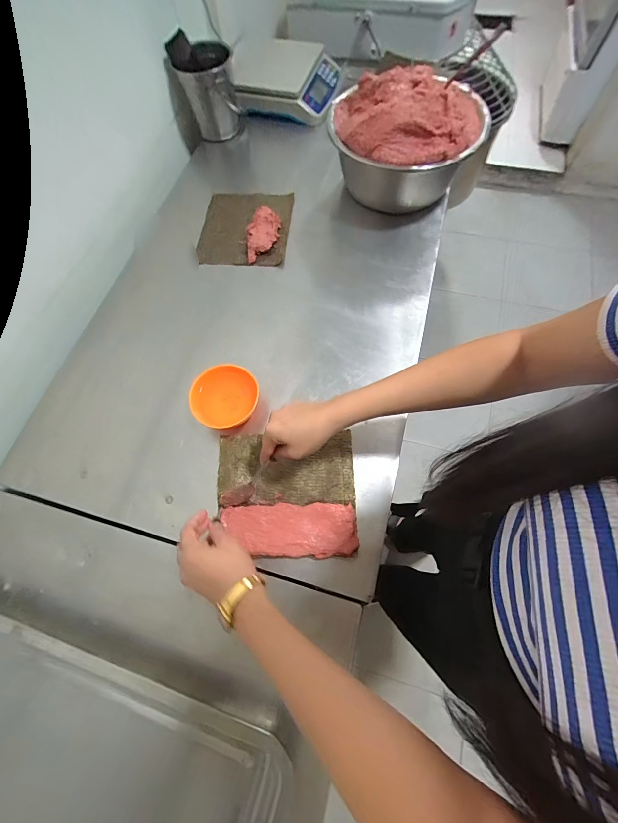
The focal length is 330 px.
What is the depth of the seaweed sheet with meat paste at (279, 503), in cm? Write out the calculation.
Opposite edges: (217, 495), (355, 495)
Actual span ≈ 20.1 cm
Span in pixels = 355 − 217 = 138 px
Distance = focal length × actual span ÷ span in pixels = 330 × 20.1 ÷ 138 = 48.1 cm
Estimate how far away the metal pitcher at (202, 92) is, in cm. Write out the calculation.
Opposite edges: (180, 28), (228, 141)
Actual span ≈ 28.3 cm
Span in pixels = √((228 − 180)² + (141 − 28)²) = 123 px
Distance = focal length × actual span ÷ span in pixels = 330 × 28.3 ÷ 123 = 75.9 cm
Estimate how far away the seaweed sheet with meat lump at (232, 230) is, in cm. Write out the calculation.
Opposite edges: (201, 230), (289, 230)
Actual span ≈ 17.9 cm
Span in pixels = 289 − 201 = 88 px
Distance = focal length × actual span ÷ span in pixels = 330 × 17.9 ÷ 88 = 67.1 cm
